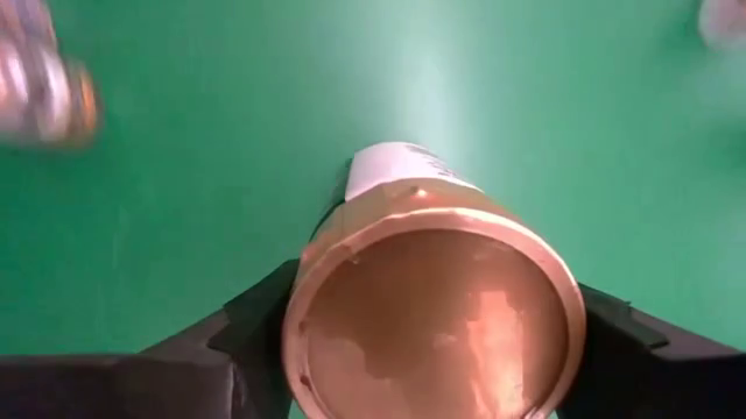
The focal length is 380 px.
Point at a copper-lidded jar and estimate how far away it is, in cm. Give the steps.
Pixel: (434, 332)
Edges: (296, 280), (574, 280)
Size in pixels = 574 - 296 = 278 px
True size ≈ 5.1 cm
Depth = focal length * true size / size in pixels = 380 * 5.1 / 278 = 7.0 cm
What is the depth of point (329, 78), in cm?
22.4
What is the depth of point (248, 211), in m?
0.229
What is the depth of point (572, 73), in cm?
23.1
